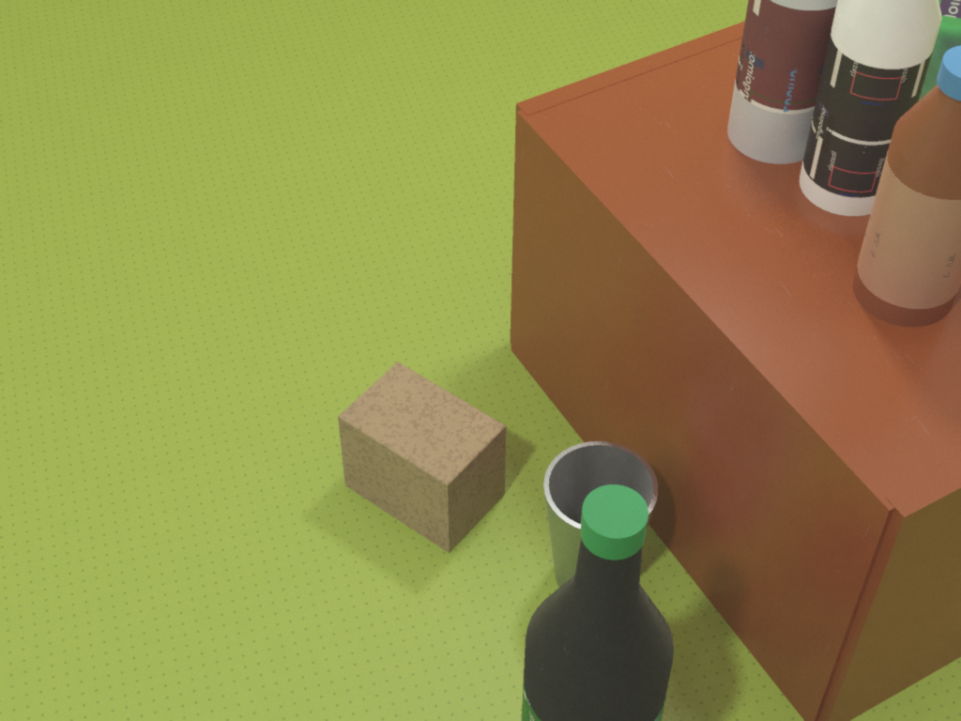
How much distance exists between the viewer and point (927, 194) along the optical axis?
760 millimetres

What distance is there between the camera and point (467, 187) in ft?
4.135

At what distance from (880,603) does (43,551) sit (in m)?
0.560

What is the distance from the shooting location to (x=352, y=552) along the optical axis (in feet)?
3.302

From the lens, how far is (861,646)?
838mm

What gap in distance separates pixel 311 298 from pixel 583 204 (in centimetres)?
32.2

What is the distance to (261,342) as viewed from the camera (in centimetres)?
113.8

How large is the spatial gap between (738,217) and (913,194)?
14.5cm

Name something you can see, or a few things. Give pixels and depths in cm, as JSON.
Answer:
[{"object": "box", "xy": [423, 455], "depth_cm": 96.3}]

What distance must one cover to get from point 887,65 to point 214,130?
68.6cm

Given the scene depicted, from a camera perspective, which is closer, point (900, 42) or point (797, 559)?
point (900, 42)

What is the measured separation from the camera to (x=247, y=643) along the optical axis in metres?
0.958

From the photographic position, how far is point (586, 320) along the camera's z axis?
3.240ft

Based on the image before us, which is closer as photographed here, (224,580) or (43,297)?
(224,580)

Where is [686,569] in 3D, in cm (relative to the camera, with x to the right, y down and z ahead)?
(14.1, 14.3, 99.5)

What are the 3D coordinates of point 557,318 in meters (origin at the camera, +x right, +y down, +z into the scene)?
(0.055, -0.029, 1.029)

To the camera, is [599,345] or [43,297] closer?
[599,345]

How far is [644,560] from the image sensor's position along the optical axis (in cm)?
100.2
